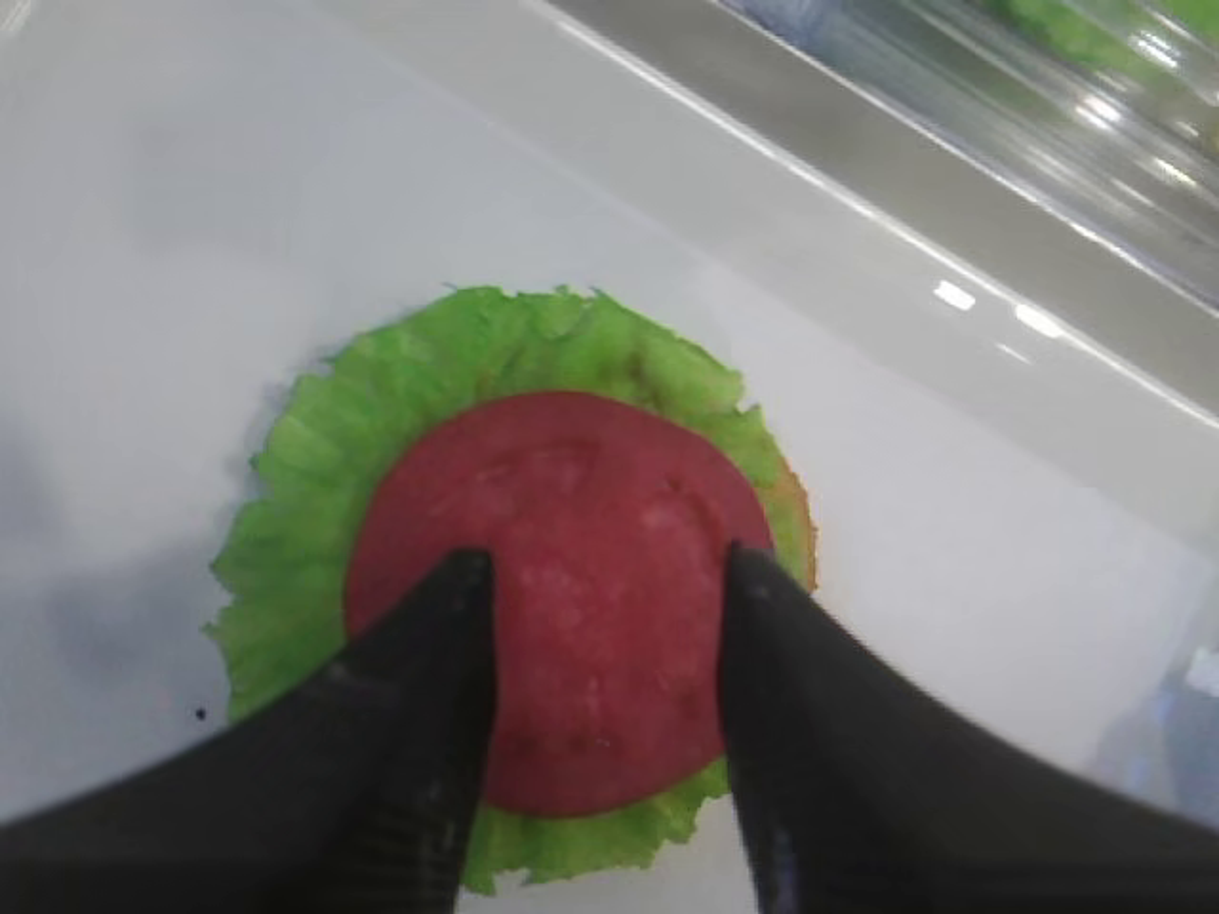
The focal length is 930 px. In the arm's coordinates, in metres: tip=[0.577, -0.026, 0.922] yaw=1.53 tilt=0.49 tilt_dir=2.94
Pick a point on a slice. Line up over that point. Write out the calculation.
Slice: pixel (574, 534)
Where the gripper would land: (590, 595)
Offset right in the picture ~ -0.002 m
Offset up in the picture ~ 0.011 m
Picture right, in the arm's axes = (cos(yaw), sin(yaw)) = (cos(1.53), sin(1.53)) = (0.041, 0.999)
Picture up, in the arm's axes = (-sin(yaw), cos(yaw)) = (-0.999, 0.041)
Move = offset right * picture right + offset up * picture up = -0.002 * (0.041, 0.999) + 0.011 * (-0.999, 0.041) = (-0.011, -0.002) m
Target = tip + move = (0.577, -0.026) + (-0.011, -0.002) = (0.566, -0.028) m
Length of the move = sqrt((-0.011)**2 + (-0.002)**2) = 0.011 m
Lined up before the move (within 0.02 m)? 0.011 < 0.02, so yes
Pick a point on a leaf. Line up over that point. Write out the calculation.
Leaf: pixel (303, 515)
Where the gripper would land: (590, 595)
Offset right in the picture ~ -0.055 m
Offset up in the picture ~ 0.014 m
Picture right, in the arm's axes = (cos(yaw), sin(yaw)) = (cos(1.53), sin(1.53)) = (0.041, 0.999)
Picture up, in the arm's axes = (-sin(yaw), cos(yaw)) = (-0.999, 0.041)
Move = offset right * picture right + offset up * picture up = -0.055 * (0.041, 0.999) + 0.014 * (-0.999, 0.041) = (-0.016, -0.054) m
Target = tip + move = (0.577, -0.026) + (-0.016, -0.054) = (0.561, -0.080) m
Length of the move = sqrt((-0.016)**2 + (-0.054)**2) = 0.056 m
Lined up before the move (within 0.02 m)? 0.056 >= 0.02, so no
